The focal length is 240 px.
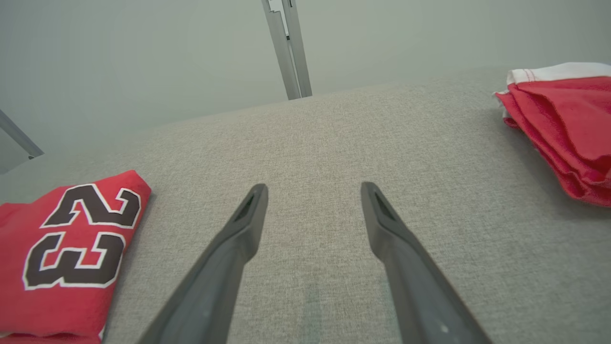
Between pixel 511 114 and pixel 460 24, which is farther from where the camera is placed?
pixel 460 24

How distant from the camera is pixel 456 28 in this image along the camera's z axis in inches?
22.12

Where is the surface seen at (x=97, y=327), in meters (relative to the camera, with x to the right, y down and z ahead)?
(-0.140, 0.105, 0.151)

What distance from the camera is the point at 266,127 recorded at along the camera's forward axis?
0.322m

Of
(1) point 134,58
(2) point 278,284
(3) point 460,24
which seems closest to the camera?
(2) point 278,284

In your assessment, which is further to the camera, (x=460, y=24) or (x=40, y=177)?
(x=460, y=24)

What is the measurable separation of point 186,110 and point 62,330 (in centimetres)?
69.0

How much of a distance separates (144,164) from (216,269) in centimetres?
30.9

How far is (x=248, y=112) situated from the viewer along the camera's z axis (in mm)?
394

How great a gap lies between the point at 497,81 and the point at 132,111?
0.917 meters

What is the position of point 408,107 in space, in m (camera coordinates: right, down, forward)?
(0.129, -0.079, 0.293)

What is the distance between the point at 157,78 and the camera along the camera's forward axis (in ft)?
2.181

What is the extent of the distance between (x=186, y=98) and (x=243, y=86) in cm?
18.1

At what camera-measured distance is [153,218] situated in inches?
8.82

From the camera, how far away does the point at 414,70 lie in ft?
2.077

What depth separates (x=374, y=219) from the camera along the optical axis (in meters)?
0.086

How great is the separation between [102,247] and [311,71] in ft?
2.006

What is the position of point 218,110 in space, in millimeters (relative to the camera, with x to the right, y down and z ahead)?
(-267, -187, 728)

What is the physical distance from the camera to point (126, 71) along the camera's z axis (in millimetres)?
652

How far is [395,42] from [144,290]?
2.252 ft

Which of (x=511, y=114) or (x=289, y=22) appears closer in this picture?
(x=511, y=114)

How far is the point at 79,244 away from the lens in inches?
6.89

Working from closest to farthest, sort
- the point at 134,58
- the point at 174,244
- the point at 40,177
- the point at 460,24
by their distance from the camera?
the point at 174,244
the point at 40,177
the point at 460,24
the point at 134,58
